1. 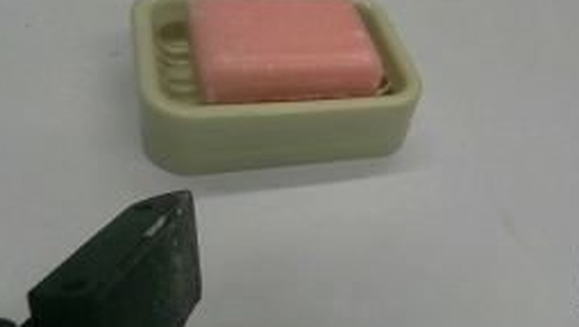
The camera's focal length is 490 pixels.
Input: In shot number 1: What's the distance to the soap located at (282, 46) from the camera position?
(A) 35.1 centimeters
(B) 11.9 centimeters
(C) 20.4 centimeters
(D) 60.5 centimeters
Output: (C) 20.4 centimeters
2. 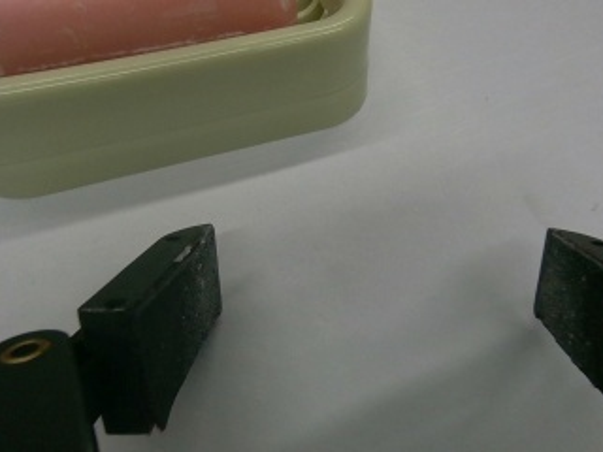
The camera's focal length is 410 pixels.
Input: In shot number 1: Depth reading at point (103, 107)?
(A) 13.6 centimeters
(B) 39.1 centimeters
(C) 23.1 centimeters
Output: (C) 23.1 centimeters
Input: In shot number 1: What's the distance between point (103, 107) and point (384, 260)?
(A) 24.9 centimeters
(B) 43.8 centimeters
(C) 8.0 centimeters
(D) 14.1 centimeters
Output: (D) 14.1 centimeters
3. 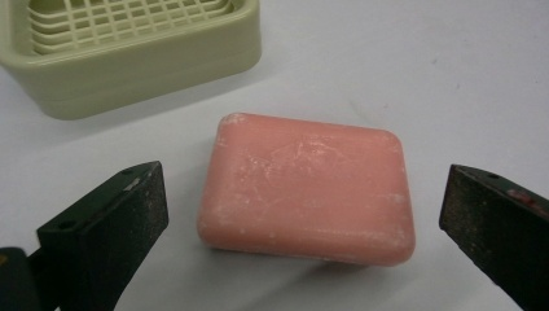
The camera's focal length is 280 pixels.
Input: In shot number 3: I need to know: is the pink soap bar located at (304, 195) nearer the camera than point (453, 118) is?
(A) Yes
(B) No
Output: (A) Yes
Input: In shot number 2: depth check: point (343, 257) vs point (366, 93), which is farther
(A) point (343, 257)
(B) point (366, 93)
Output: (B) point (366, 93)
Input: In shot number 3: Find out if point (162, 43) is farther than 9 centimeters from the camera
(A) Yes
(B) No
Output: (A) Yes
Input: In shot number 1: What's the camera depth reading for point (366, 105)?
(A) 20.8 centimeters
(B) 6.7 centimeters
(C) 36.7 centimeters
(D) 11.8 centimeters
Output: (A) 20.8 centimeters
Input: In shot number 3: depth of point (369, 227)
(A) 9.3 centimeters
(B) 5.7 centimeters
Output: (A) 9.3 centimeters
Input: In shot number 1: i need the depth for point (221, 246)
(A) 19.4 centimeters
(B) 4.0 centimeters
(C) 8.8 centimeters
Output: (A) 19.4 centimeters
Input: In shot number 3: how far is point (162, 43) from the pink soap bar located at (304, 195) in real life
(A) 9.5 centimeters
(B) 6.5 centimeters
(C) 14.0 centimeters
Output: (A) 9.5 centimeters
